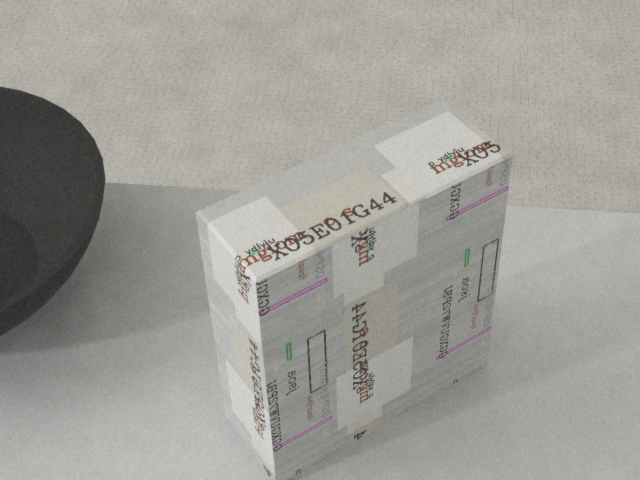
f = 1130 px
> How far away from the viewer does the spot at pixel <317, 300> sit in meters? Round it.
0.28 m
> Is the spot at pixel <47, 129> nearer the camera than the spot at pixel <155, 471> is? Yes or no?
no
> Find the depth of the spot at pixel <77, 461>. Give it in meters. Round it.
0.33 m
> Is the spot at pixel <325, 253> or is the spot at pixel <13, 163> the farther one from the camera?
the spot at pixel <13, 163>
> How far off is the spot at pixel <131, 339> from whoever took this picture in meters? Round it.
0.36 m
